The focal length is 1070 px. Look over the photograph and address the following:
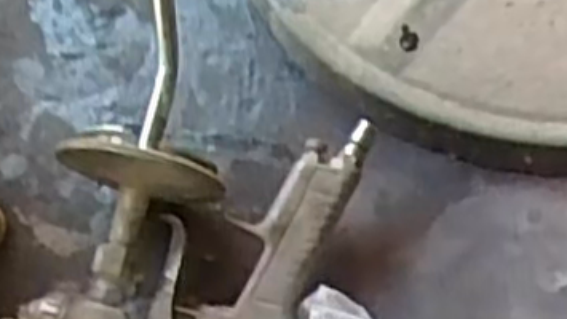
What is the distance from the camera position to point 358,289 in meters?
0.57

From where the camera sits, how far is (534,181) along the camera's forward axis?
1.921 feet

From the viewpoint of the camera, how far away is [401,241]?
58.0cm

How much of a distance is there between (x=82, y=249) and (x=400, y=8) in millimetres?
226

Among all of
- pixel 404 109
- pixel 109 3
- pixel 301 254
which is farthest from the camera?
pixel 109 3

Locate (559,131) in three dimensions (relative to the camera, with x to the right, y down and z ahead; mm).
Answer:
(149, -15, 567)

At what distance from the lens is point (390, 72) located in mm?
604

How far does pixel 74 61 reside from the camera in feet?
2.21

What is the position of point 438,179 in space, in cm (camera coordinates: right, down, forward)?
(8.6, 1.1, 59.0)

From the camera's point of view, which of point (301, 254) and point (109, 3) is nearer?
point (301, 254)

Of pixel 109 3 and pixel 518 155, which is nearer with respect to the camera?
pixel 518 155

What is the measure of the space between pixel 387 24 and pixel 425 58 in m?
0.03

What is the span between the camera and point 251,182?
60.9cm

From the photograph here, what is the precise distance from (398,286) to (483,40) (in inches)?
5.86

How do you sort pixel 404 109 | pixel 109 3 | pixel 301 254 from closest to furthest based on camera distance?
pixel 301 254
pixel 404 109
pixel 109 3

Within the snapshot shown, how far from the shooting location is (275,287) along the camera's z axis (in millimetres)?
538

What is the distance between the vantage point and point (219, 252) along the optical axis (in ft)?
1.89

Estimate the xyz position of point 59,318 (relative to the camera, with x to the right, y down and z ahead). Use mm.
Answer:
(-110, 78, 534)

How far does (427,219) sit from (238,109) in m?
0.14

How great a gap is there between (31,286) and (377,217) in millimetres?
191

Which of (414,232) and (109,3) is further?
(109,3)

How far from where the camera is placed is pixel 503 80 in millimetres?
588

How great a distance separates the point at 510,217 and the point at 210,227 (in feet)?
0.54
